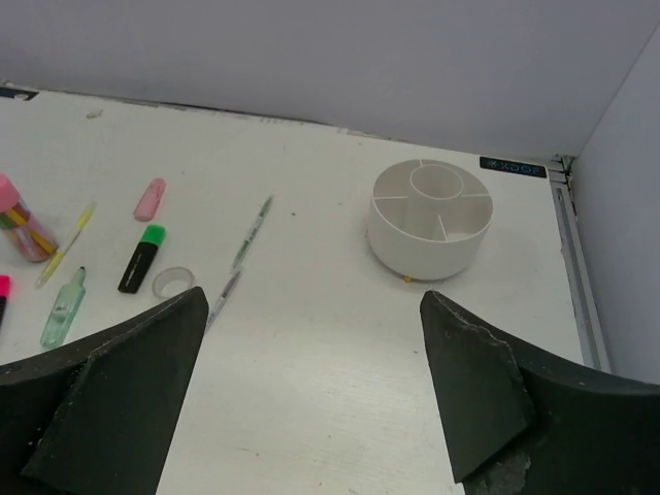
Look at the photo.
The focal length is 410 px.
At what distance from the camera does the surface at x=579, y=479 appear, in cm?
The camera is 6.2 cm from the surface at x=579, y=479.
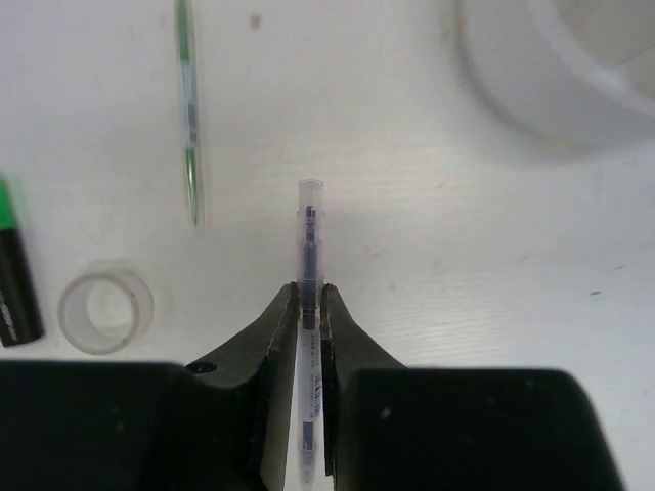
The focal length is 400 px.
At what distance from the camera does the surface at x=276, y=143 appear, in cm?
The camera is 25.2 cm from the surface at x=276, y=143.
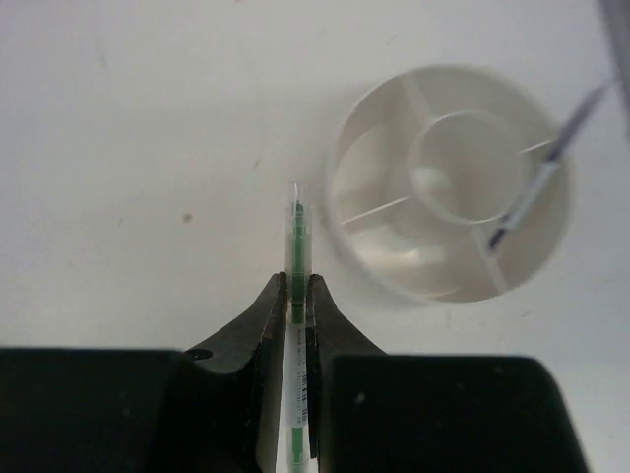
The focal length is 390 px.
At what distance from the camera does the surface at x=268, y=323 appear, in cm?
The camera is 9.8 cm from the surface at x=268, y=323.
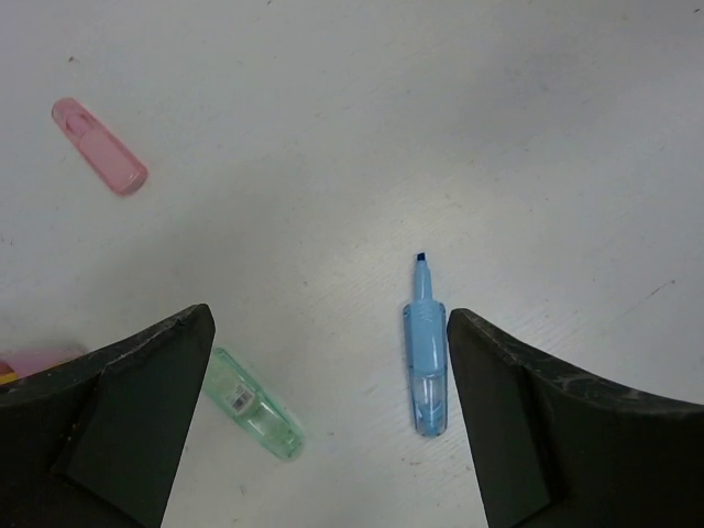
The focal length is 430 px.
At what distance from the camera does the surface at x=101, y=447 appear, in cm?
The camera is 8.5 cm from the surface at x=101, y=447.
